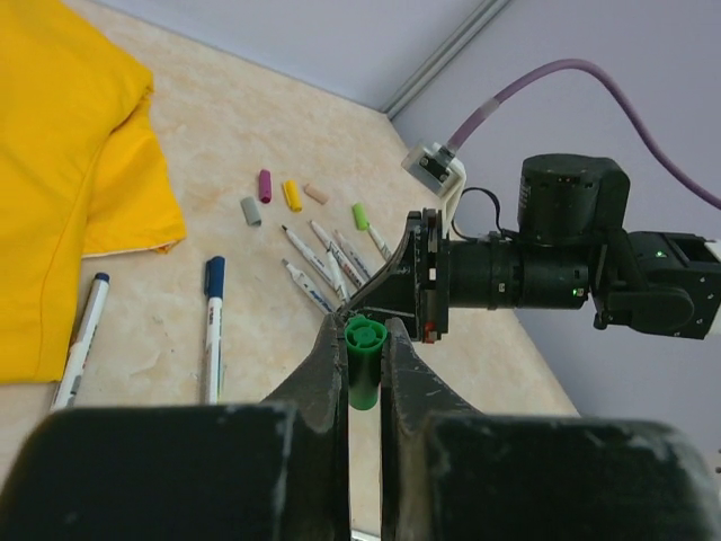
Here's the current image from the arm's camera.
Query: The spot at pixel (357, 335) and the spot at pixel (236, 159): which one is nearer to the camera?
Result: the spot at pixel (357, 335)
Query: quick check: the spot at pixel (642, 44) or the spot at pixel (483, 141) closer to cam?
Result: the spot at pixel (642, 44)
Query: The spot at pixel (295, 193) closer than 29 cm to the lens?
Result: no
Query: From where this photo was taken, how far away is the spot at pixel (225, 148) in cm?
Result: about 46.8 cm
